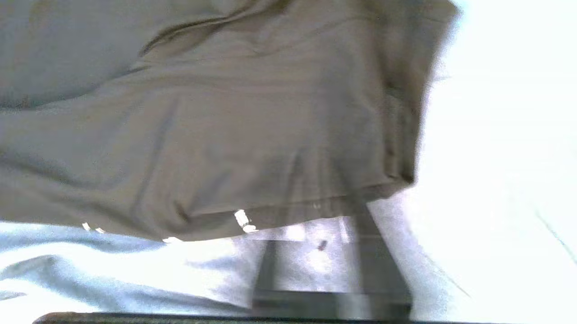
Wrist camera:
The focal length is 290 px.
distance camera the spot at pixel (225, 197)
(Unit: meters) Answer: 0.249
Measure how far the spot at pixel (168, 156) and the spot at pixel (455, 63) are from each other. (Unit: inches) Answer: 9.3
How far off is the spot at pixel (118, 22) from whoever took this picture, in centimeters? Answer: 26.0
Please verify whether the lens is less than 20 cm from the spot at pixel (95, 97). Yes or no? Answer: No.
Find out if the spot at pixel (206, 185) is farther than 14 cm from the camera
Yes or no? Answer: Yes.
